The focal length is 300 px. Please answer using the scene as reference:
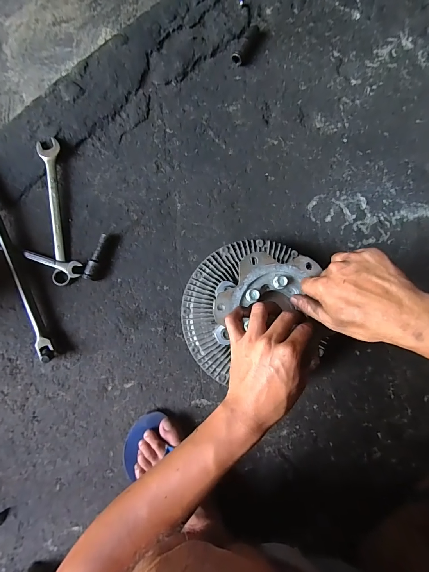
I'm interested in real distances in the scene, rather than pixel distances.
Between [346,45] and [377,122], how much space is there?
0.545ft

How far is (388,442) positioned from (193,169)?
1.944 feet

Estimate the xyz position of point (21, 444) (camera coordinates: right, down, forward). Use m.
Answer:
(-0.305, 0.250, 0.471)

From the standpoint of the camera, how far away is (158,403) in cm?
49.5

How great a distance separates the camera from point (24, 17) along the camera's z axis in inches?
25.92

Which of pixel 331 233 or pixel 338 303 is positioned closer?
pixel 338 303

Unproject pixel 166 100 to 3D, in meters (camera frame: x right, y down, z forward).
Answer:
(-0.089, -0.341, 0.550)

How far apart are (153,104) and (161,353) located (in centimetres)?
44.9

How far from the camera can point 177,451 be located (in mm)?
311

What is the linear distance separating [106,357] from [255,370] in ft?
0.954

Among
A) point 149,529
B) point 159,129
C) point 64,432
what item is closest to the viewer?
point 149,529

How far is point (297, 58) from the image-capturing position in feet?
1.902

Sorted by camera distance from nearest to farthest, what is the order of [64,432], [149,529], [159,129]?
1. [149,529]
2. [64,432]
3. [159,129]

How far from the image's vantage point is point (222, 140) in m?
0.552

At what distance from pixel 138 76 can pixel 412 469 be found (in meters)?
0.842

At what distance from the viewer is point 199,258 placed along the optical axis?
0.524 metres

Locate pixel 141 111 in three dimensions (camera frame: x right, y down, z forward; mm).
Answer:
(-132, -318, 541)

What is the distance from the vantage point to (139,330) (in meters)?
0.506

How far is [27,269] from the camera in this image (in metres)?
0.487

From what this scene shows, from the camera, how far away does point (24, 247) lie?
49.8cm

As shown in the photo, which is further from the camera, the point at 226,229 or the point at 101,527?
the point at 226,229

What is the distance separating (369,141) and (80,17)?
24.80 inches

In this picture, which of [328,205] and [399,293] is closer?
[399,293]
